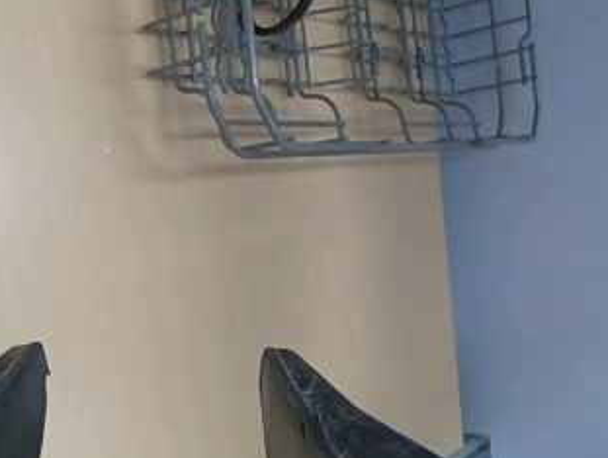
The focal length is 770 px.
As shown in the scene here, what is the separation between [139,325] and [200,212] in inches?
3.78

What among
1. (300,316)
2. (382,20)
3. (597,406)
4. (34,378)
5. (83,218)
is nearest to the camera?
(34,378)

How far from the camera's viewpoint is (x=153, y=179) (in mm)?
493

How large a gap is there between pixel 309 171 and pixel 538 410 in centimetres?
38.6

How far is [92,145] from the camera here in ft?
1.489

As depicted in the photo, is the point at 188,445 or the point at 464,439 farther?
the point at 464,439

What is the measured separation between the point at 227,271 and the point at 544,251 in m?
0.393

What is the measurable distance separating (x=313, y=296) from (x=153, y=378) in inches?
7.49

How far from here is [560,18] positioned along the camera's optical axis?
0.786 meters

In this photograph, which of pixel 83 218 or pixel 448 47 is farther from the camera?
pixel 448 47

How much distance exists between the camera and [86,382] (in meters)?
0.437

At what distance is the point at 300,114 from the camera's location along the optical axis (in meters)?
0.626

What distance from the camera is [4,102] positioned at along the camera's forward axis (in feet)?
1.327

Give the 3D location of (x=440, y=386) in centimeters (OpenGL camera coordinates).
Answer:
(13.9, -16.4, -81.5)

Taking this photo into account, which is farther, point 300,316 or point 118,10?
point 300,316

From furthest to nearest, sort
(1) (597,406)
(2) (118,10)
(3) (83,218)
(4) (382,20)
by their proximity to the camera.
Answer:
(1) (597,406) > (4) (382,20) > (2) (118,10) > (3) (83,218)

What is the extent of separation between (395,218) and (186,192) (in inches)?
11.35

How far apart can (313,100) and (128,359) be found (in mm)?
281

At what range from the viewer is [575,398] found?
811 mm

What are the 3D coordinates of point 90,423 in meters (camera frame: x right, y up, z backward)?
(-0.127, -0.116, -0.438)

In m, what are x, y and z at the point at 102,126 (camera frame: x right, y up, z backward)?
(-0.124, 0.063, -0.461)

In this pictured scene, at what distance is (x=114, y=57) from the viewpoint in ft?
1.550

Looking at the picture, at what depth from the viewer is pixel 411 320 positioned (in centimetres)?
77.0
